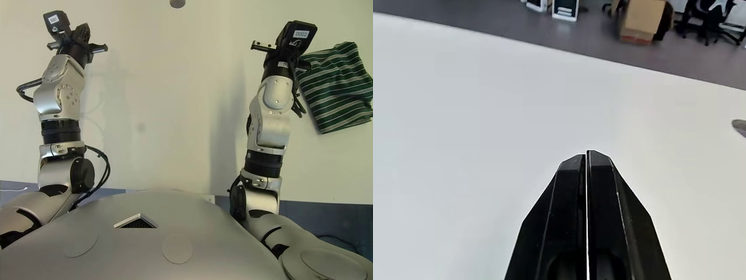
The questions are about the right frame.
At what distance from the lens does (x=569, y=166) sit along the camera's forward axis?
0.080 meters

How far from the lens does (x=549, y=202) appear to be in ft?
0.212

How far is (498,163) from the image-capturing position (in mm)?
236

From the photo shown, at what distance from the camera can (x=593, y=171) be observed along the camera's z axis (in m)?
0.072

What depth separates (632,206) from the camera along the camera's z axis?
0.061 meters

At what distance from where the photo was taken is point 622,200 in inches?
2.47

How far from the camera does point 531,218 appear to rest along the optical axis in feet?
0.201
